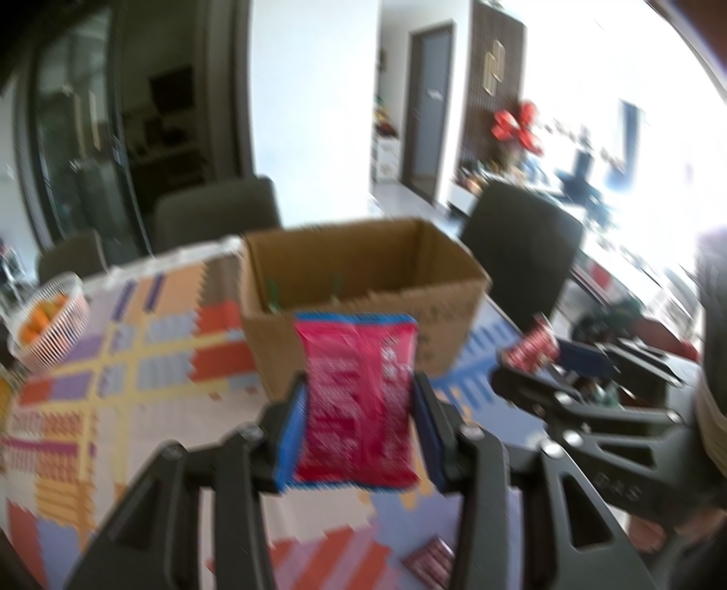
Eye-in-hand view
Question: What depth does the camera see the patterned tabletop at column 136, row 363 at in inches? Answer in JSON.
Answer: {"answer_in": 12.8}

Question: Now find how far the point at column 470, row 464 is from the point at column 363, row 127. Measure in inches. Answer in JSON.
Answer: {"answer_in": 57.5}

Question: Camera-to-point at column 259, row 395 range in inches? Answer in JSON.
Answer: {"answer_in": 12.3}

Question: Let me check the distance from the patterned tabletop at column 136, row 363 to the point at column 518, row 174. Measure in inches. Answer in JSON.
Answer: {"answer_in": 116.3}

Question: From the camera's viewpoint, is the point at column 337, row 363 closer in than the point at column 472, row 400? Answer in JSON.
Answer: {"answer": true}

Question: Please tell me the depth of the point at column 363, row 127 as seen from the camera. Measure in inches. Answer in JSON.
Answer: {"answer_in": 46.4}

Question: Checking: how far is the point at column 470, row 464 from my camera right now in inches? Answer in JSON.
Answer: {"answer_in": 2.6}

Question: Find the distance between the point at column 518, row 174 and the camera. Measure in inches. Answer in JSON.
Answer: {"answer_in": 84.5}

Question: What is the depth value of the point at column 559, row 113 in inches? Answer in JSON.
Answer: {"answer_in": 73.9}

